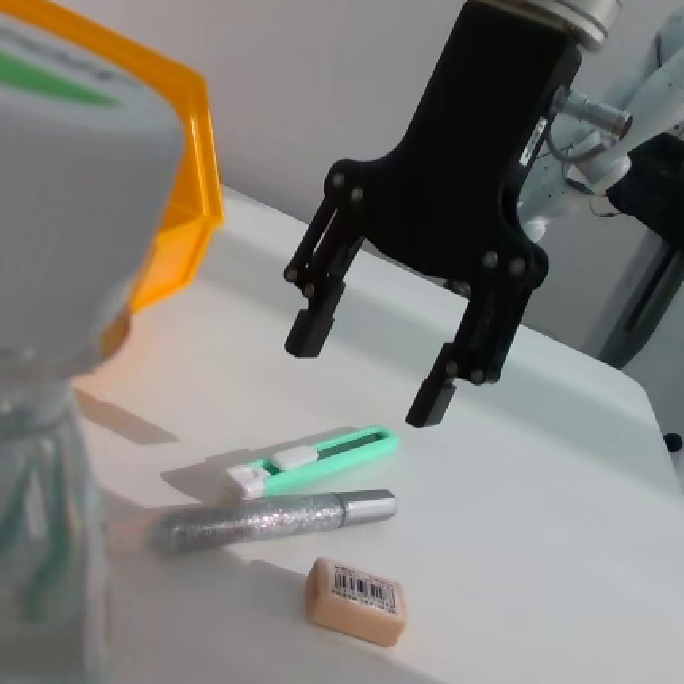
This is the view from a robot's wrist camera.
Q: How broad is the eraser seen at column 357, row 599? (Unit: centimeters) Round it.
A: 2 cm or so.
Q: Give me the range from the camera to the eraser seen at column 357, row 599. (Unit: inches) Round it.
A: The camera is 13 in from the eraser seen at column 357, row 599.
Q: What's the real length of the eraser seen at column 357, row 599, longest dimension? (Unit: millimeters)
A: Roughly 35 mm.
